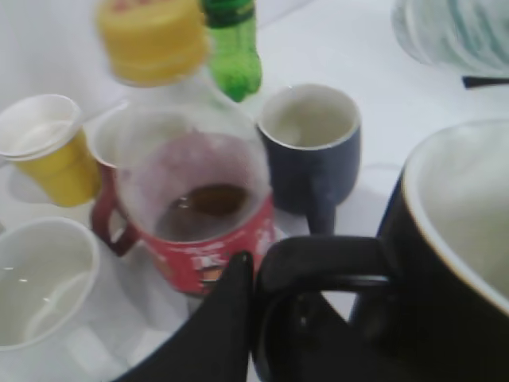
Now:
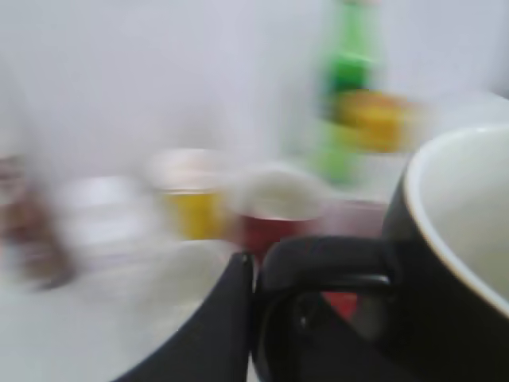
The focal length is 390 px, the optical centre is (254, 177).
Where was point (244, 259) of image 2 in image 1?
on the gripper
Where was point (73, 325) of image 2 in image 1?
out of view
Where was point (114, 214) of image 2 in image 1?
out of view
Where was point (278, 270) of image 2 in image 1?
on the gripper
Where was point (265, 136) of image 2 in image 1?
hidden
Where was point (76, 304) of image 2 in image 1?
out of view
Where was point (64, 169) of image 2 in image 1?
out of view
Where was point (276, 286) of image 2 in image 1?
on the gripper
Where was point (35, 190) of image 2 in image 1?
out of view
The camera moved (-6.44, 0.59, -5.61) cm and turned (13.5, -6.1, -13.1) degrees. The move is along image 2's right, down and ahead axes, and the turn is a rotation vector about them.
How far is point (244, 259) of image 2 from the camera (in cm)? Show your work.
Same point in image 1: it moves with the camera, so can't triangulate
Estimated depth ~ 11.2 cm
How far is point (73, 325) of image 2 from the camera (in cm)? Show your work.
Same point in image 1: out of view, so can't triangulate
Estimated depth ~ 34.6 cm
